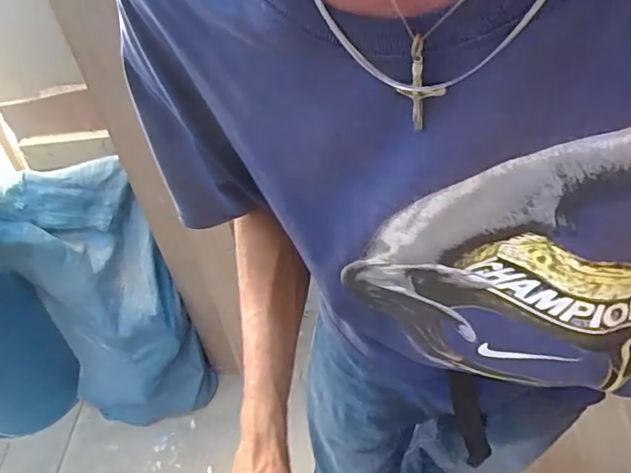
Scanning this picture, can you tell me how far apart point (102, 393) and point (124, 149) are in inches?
26.73

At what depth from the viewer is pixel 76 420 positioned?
1.330 meters

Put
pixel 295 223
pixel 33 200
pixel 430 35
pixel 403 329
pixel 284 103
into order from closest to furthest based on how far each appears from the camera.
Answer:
pixel 430 35
pixel 284 103
pixel 295 223
pixel 403 329
pixel 33 200

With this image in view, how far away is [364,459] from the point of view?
26.85 inches

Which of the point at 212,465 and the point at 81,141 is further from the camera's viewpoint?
the point at 212,465

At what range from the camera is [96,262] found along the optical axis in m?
1.072

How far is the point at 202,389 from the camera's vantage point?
1.364 metres

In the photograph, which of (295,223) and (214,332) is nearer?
(295,223)

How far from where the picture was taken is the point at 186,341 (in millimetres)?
1262

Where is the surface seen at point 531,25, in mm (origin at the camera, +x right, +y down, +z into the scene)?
(69, -68, 170)

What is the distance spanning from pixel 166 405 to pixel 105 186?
0.573m

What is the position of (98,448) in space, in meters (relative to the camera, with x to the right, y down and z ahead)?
(-0.559, 0.547, 1.297)

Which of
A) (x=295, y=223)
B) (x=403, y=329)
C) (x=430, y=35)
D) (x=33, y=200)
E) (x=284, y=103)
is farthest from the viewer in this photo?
(x=33, y=200)

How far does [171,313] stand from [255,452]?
831mm

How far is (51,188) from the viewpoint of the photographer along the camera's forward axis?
1028mm

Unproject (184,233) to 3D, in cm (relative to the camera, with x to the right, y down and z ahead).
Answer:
(-27.3, -0.6, 105.0)

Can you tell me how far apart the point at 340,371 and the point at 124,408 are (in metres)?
0.889

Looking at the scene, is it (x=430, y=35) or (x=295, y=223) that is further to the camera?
(x=295, y=223)

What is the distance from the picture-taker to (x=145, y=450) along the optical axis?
4.268 feet

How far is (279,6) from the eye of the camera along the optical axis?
0.675ft

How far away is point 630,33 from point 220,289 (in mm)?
1058

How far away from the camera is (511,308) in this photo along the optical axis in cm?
30.0

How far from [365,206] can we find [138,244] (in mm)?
940
